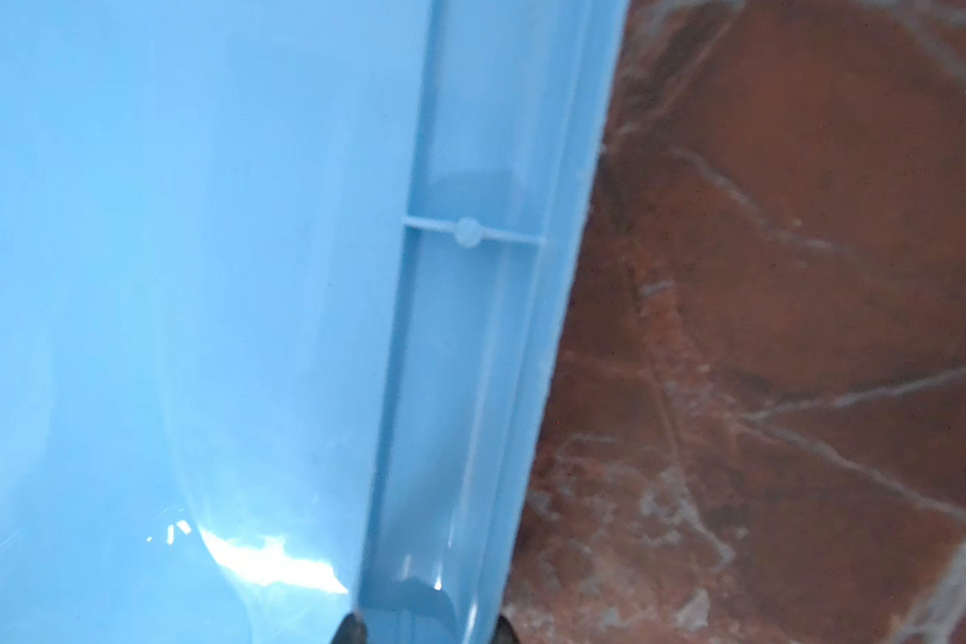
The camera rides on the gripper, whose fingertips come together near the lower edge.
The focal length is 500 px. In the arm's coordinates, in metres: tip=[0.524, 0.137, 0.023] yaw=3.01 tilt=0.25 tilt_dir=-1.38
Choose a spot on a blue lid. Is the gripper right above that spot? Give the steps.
Blue lid: at (160, 179)
Where the gripper would land: (414, 616)
Offset right in the image: about -0.042 m
Offset up in the image: about 0.078 m
Image right, in the arm's axes = (cos(yaw), sin(yaw)) = (cos(3.01), sin(3.01)) = (-0.991, 0.131)
Image up, in the arm's axes = (-sin(yaw), cos(yaw)) = (-0.131, -0.991)
Move = offset right * image right + offset up * image up = -0.042 * (-0.991, 0.131) + 0.078 * (-0.131, -0.991) = (0.031, -0.083) m
Goal = tip + move = (0.524, 0.137) + (0.031, -0.083) = (0.555, 0.054) m
Length of the move = sqrt(0.031^2 + (-0.083)^2) = 0.089 m
Lined up (within 0.02 m)? 0.089 >= 0.02, so no
